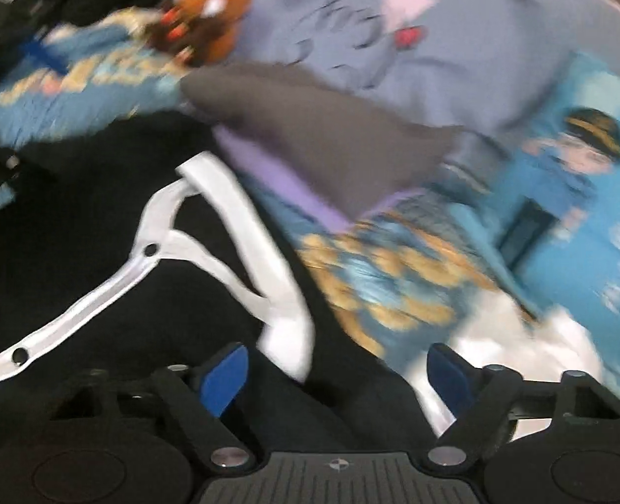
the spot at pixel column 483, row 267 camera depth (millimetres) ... 402
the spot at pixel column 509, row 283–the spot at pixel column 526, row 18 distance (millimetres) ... 411
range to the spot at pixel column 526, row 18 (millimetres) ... 410
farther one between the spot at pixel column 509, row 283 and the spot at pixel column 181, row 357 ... spot at pixel column 509, row 283
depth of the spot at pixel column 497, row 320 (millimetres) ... 318
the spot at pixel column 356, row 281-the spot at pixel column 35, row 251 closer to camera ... spot at pixel column 35, row 251
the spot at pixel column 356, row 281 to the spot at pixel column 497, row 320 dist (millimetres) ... 144
